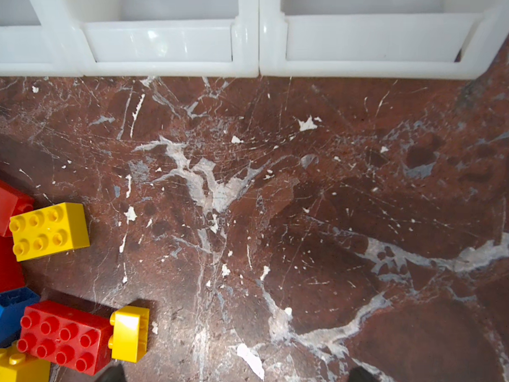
1. how long is the six-stud yellow brick located at (48,230) actually, not in the image
Approximately 0.052 m
2. The six-stud yellow brick located at (48,230) — how wide is it in reality?
Approximately 0.032 m
3. Distance of the six-stud yellow brick located at (48,230) relative to the small yellow brick located at (131,318)?
Approximately 0.085 m
